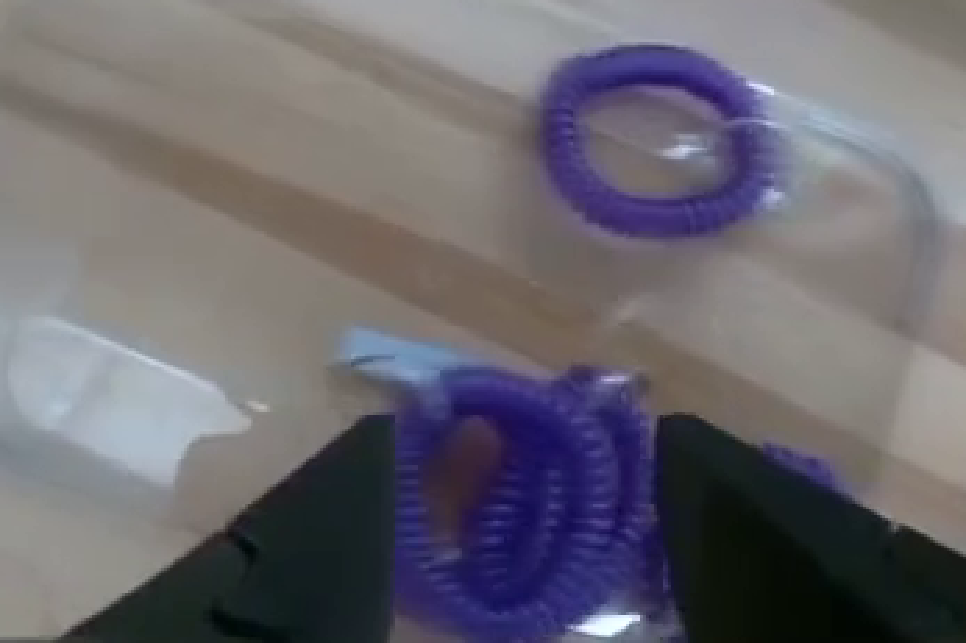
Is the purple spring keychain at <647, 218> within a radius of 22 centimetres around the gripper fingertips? Yes
